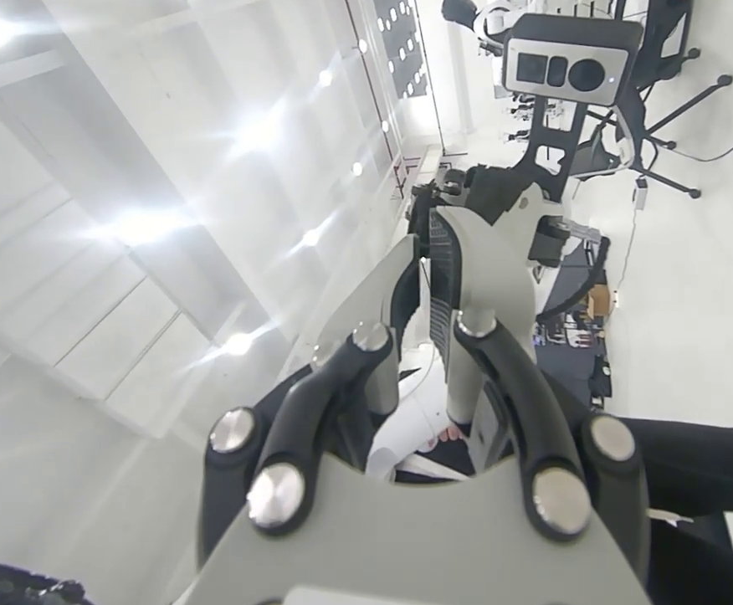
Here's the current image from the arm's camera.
What's the distance to the spot at pixel (668, 174) from the camera position?
[A] 7.4 ft
[B] 3.6 ft
[C] 0.9 ft
[D] 1.8 ft
A
Determine whether the spot at pixel (33, 262) or the spot at pixel (632, 335) is closer to the camera.
[A] the spot at pixel (33, 262)
[B] the spot at pixel (632, 335)
B
Depth reading at the spot at pixel (372, 15)?
[A] 22.5 ft
[B] 36.5 ft
[C] 59.3 ft
[D] 13.9 ft
A
How far off is the spot at pixel (275, 156) from whoever took this picture?
[A] 13.1 ft
[B] 21.2 ft
B
The spot at pixel (269, 348) is less than 60 ft from camera, true?
[A] No
[B] Yes
B
what is distance of the spot at pixel (390, 41) to the camera
[A] 12.5 ft
[B] 43.2 ft
[C] 6.7 ft
[D] 23.3 ft
D
